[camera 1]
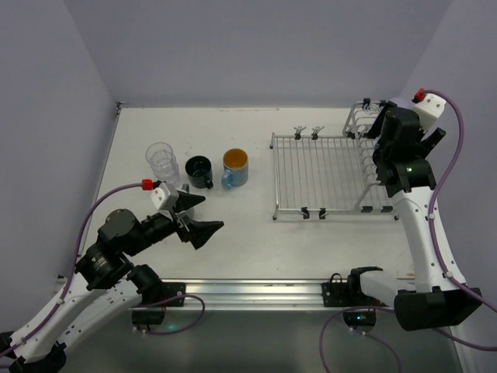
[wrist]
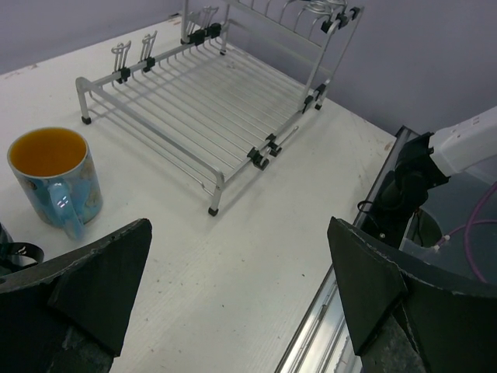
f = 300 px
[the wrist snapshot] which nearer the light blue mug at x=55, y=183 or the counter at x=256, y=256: The light blue mug.
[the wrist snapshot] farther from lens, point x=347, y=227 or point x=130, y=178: Point x=130, y=178.
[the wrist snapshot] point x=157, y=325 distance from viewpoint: 372 mm.
